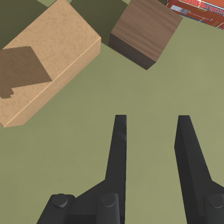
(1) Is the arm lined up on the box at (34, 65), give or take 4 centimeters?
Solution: No
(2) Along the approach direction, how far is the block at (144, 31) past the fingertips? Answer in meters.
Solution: Approximately 0.114 meters
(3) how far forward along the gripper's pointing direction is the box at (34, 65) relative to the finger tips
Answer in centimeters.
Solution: Approximately 7.8 centimeters
